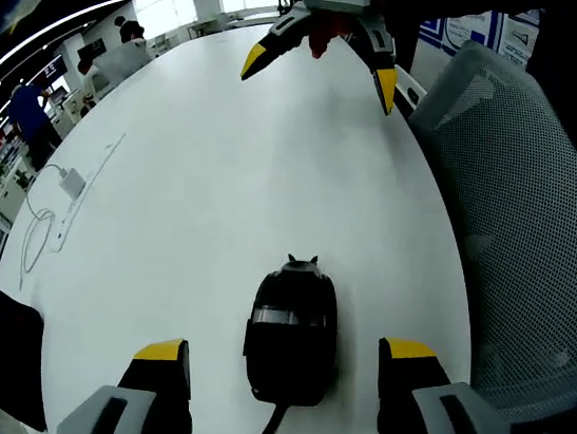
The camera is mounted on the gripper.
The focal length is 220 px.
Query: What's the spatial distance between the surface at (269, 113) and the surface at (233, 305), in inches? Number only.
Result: 11.8
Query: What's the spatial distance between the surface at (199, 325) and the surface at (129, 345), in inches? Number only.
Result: 3.7
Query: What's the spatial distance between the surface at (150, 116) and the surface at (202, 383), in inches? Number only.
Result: 21.2
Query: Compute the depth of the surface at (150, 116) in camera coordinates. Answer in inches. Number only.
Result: 16.7
